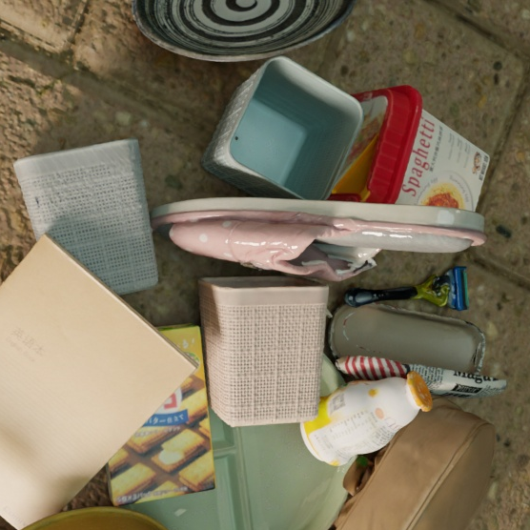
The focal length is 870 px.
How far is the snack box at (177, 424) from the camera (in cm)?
71.8
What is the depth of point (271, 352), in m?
0.67
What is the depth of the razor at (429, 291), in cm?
80.2
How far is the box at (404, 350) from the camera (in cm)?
78.9
